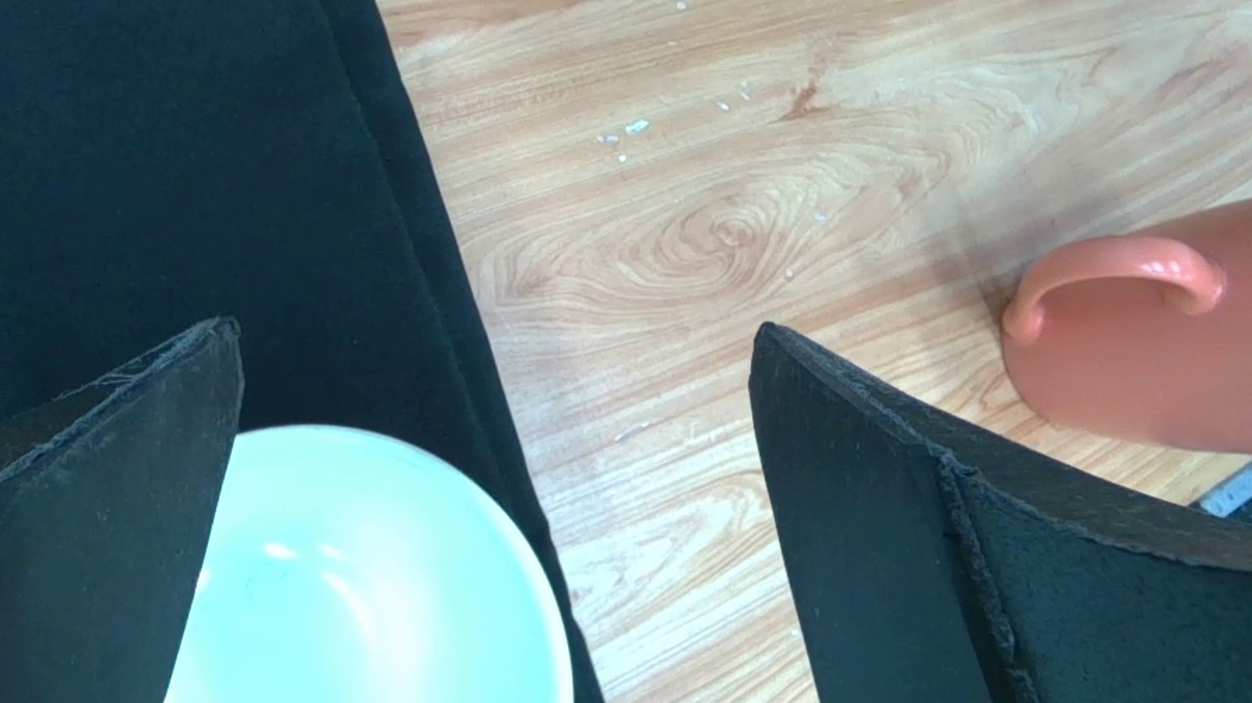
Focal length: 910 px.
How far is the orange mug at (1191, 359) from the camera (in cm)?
29.7
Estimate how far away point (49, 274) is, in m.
0.23
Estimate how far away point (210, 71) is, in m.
0.25
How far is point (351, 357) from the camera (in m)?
0.25
